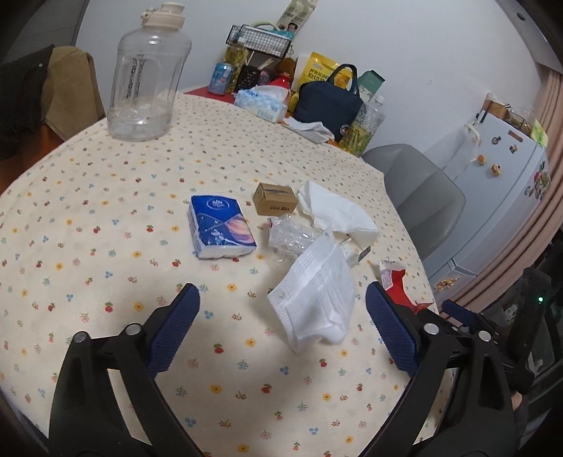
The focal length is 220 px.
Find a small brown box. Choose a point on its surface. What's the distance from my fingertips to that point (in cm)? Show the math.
Where the fingertips would meet: at (281, 281), depth ≈ 13.1 cm
Small brown box: at (272, 200), depth ≈ 25.1 cm
Forward = object depth − fingertip depth = 25.1 − 13.1 = 12.0 cm
Right of the fingertips ≈ -1.0 cm
Down from the fingertips ≈ -6.3 cm
Total distance = √(forward² + right² + down²) = √(12.0² + (-1.0)² + (-6.3)²) = 13.6 cm
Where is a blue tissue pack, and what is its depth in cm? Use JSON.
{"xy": [220, 229], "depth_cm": 18.8}
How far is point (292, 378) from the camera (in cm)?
13.8
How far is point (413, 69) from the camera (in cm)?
74.3
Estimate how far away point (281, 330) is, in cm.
16.7
